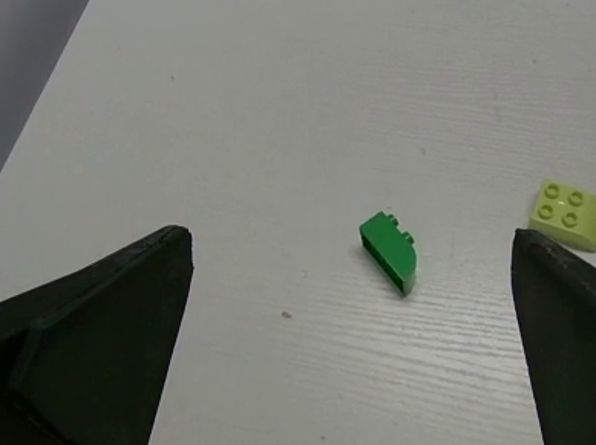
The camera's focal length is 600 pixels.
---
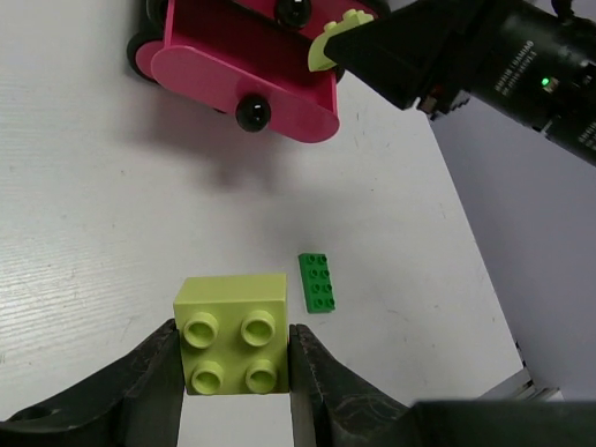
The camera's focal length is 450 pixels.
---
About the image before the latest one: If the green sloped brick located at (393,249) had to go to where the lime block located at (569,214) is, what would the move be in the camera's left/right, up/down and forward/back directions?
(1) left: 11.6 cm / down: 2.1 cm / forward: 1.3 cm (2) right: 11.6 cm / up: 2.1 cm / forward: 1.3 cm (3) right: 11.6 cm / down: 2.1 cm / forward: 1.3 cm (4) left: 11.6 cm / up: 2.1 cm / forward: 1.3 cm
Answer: (2)
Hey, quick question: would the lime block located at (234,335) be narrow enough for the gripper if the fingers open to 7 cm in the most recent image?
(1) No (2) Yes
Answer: (2)
